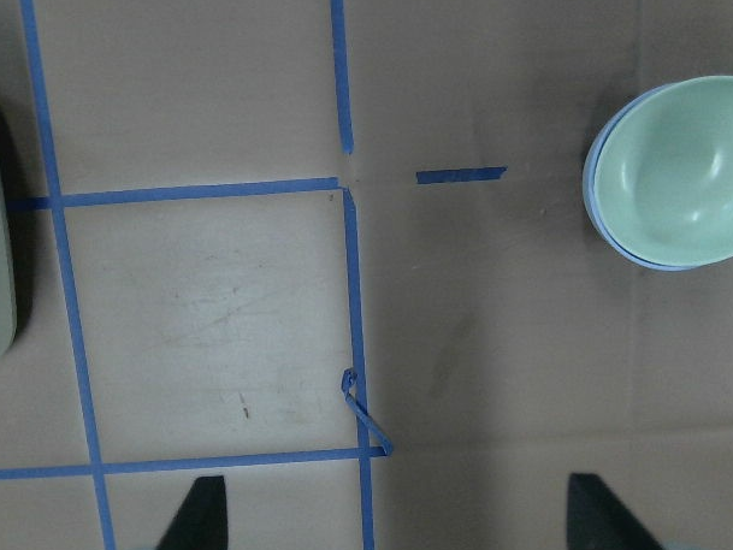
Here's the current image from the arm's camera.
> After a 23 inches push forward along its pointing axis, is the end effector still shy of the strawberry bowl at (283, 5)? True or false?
I'd need a view that shows the strawberry bowl, and this one doesn't.
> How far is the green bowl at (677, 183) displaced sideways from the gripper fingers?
right: 9.5 inches
